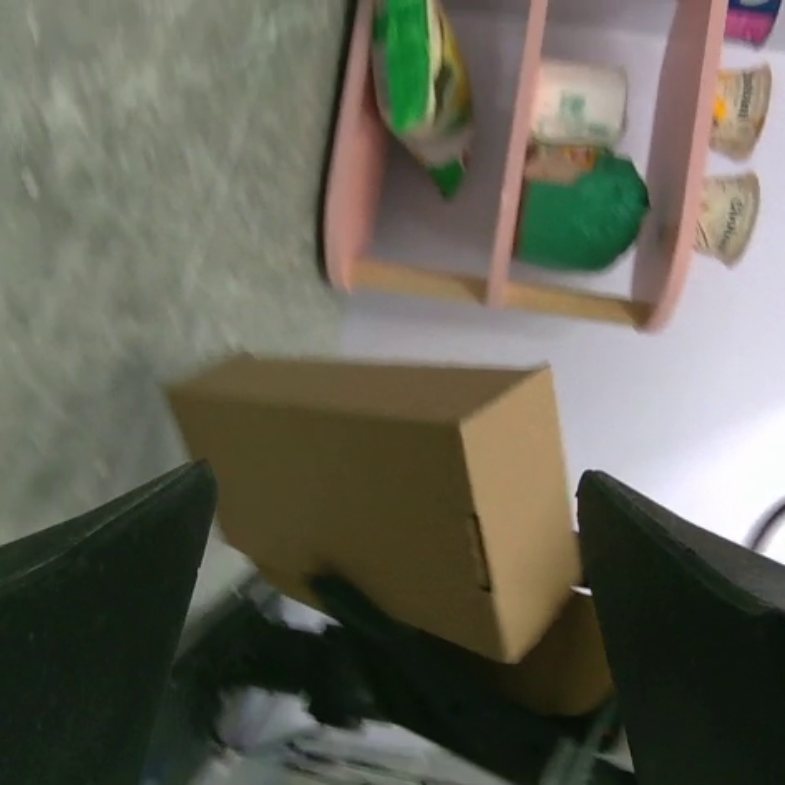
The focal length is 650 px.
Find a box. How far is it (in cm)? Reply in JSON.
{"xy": [407, 480], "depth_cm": 20.6}
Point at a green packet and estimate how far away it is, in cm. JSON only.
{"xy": [417, 65], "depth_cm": 61.4}
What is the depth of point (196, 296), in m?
0.405
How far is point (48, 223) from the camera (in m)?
0.261
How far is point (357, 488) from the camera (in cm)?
22.6
